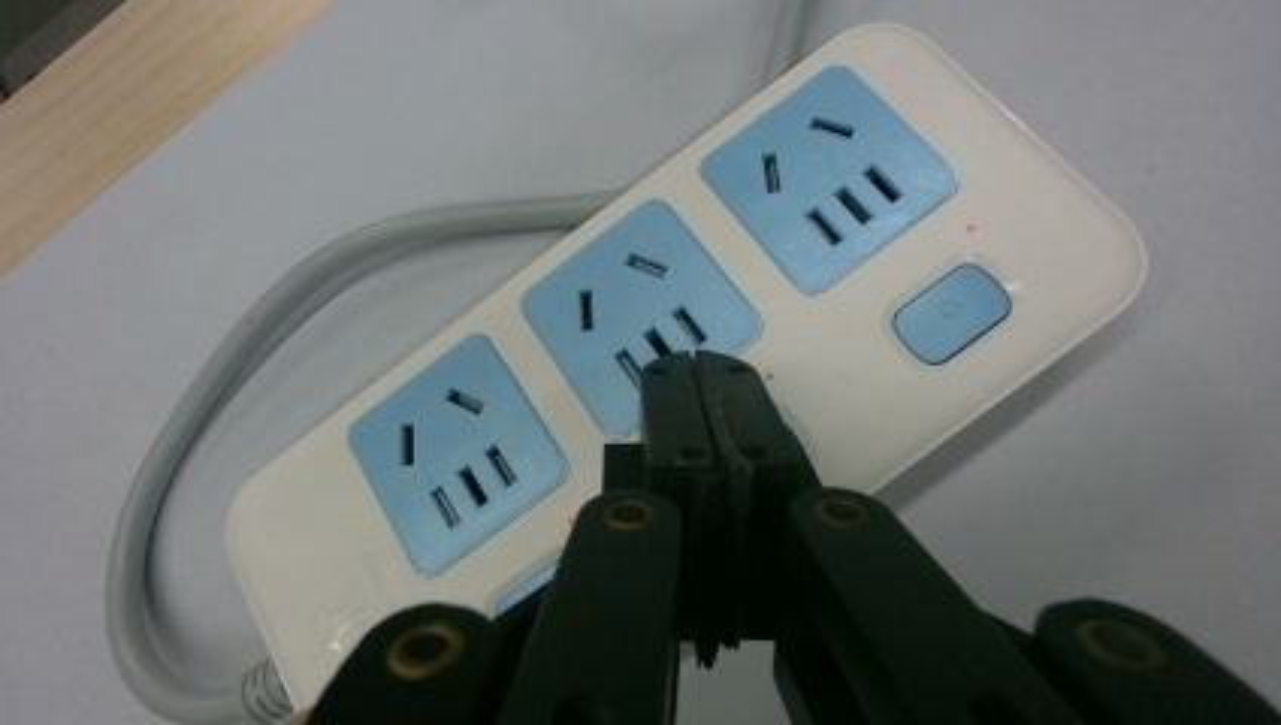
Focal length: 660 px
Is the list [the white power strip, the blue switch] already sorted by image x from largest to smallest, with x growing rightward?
no
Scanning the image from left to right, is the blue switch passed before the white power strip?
no
